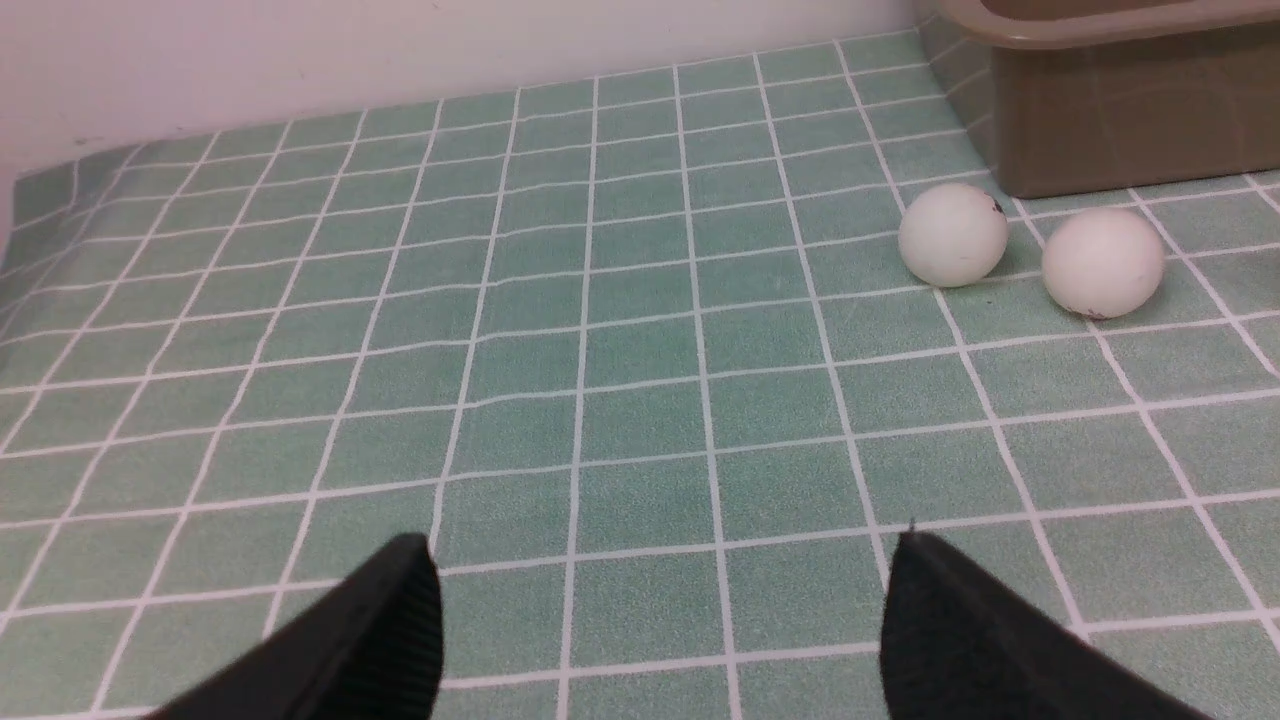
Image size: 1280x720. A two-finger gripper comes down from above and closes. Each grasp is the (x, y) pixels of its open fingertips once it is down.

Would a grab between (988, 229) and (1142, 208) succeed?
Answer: No

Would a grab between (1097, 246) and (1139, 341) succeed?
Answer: Yes

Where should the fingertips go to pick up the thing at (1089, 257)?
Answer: [[1019, 290], [1166, 278]]

